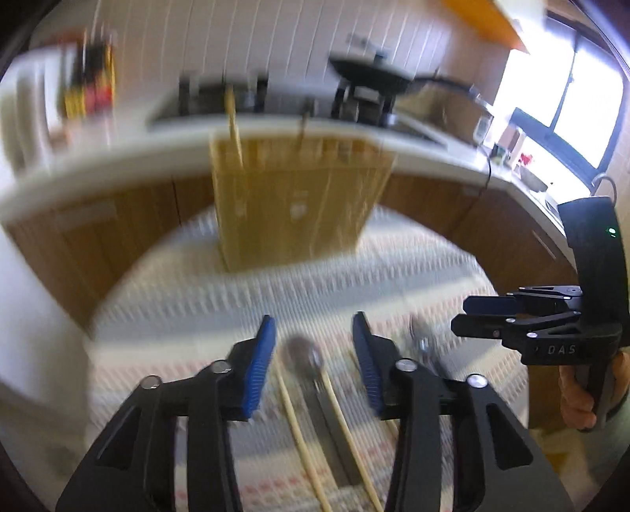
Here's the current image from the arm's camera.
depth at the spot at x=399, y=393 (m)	0.071
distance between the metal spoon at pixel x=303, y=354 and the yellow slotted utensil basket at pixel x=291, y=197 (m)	0.151
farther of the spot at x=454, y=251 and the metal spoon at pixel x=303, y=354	spot at x=454, y=251
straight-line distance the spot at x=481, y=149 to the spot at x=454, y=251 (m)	0.877
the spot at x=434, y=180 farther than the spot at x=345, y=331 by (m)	0.277
